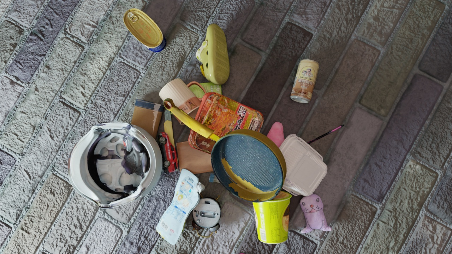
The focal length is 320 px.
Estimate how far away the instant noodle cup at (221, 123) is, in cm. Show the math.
Edge pixels: (198, 108), (260, 131)
Real size ~ 18.3 cm
Size in pixels = sqrt((260 - 198)**2 + (131 - 108)**2) = 66 px
Distance from the camera = focal length * real size / size in pixels = 320 * 18.3 / 66 = 88.7 cm
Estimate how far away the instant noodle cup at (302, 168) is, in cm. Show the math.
Edge pixels: (295, 134), (295, 196)
Real size ~ 16.4 cm
Size in pixels = 196 - 134 = 62 px
Distance from the camera = focal length * real size / size in pixels = 320 * 16.4 / 62 = 84.6 cm
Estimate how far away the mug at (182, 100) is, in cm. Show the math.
Edge pixels: (163, 86), (199, 105)
Real size ~ 11.6 cm
Size in pixels = sqrt((199 - 163)**2 + (105 - 86)**2) = 41 px
Distance from the camera = focal length * real size / size in pixels = 320 * 11.6 / 41 = 90.5 cm
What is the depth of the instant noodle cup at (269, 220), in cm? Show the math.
Edge pixels: (281, 191), (280, 243)
Real size ~ 14.2 cm
Size in pixels = sqrt((281 - 280)**2 + (243 - 191)**2) = 52 px
Distance from the camera = focal length * real size / size in pixels = 320 * 14.2 / 52 = 87.4 cm
